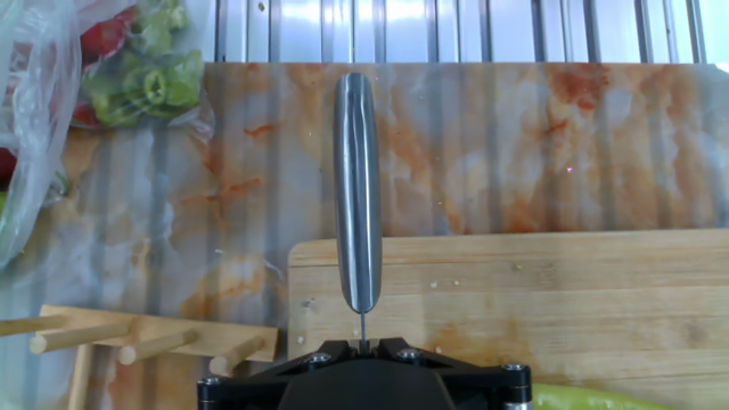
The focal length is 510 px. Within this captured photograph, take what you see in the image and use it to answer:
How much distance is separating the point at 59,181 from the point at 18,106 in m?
0.079

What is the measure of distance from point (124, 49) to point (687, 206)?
1.361 feet

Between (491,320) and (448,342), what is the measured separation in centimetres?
3.2

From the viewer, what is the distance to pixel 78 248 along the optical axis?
36.5 cm

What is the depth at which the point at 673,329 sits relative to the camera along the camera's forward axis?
13.42 inches

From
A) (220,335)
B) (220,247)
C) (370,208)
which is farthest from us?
(220,247)

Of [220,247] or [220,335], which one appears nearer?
[220,335]

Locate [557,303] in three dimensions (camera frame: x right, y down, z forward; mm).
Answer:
(125, 61, 343)

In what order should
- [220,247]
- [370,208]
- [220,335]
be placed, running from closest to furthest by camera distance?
[370,208]
[220,335]
[220,247]

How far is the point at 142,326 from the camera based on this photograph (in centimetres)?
34.4

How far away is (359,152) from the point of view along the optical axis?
0.546 ft

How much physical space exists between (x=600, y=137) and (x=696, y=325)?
143mm

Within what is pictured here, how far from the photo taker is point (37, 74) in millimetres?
289

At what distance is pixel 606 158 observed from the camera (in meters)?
0.377

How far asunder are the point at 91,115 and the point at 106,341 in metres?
0.152

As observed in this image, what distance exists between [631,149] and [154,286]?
35.7 cm

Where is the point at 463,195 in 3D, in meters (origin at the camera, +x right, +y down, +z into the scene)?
(0.068, -0.012, 0.372)

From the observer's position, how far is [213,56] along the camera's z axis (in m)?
0.390

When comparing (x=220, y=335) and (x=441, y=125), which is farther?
(x=441, y=125)

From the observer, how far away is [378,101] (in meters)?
0.384

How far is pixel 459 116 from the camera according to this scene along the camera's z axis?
382 mm

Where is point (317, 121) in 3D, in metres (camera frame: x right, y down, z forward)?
(-0.039, -0.067, 0.381)

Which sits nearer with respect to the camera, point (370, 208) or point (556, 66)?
point (370, 208)
